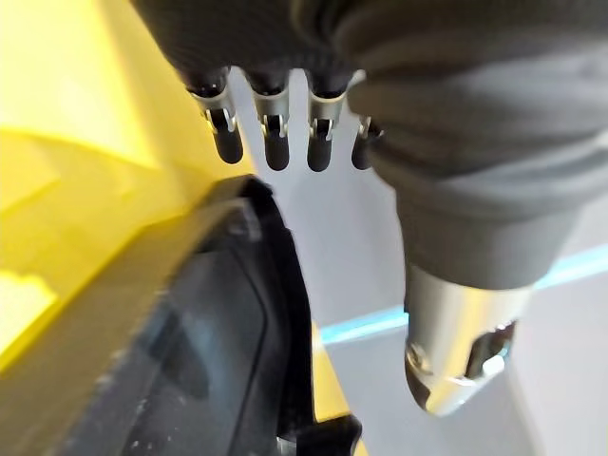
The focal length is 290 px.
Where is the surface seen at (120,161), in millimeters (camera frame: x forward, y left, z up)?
(122, 81, 31)

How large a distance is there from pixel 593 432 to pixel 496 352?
769 millimetres

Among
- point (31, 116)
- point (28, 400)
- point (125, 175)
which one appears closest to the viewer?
point (28, 400)

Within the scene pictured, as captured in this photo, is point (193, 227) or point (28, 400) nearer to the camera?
point (28, 400)

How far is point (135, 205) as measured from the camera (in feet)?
0.412

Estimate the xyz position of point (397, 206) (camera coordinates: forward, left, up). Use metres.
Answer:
(0.064, -0.019, 0.006)

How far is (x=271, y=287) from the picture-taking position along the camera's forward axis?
16.0 cm

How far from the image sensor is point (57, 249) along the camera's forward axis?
0.093 meters

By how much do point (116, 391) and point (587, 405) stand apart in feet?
2.587

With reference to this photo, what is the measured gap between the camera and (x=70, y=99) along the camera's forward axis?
10.3cm

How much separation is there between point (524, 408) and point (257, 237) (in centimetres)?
67.5

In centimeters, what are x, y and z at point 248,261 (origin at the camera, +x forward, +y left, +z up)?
(13.9, 3.1, -1.3)

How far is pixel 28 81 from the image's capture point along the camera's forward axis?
0.293 ft

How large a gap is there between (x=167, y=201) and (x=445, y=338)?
0.454 feet

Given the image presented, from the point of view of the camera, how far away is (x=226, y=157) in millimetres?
139

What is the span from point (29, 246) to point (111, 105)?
6.8cm

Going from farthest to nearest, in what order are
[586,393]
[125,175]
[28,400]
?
[586,393] > [125,175] > [28,400]

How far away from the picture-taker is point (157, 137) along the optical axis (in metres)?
0.147

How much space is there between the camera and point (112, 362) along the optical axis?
0.218ft

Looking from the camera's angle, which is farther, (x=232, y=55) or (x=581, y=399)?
(x=581, y=399)

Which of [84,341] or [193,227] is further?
[193,227]

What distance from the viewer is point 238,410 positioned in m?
0.124

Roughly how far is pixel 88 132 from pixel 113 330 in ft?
0.258
